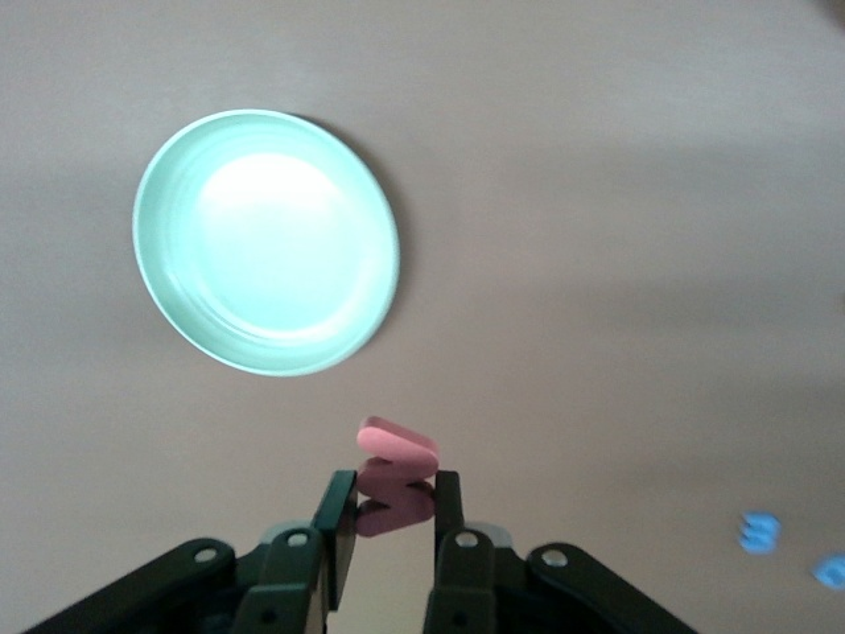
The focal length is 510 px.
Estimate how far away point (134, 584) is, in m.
0.099
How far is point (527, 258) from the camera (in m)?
0.395
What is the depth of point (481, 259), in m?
0.397
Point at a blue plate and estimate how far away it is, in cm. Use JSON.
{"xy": [266, 227], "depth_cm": 39.4}
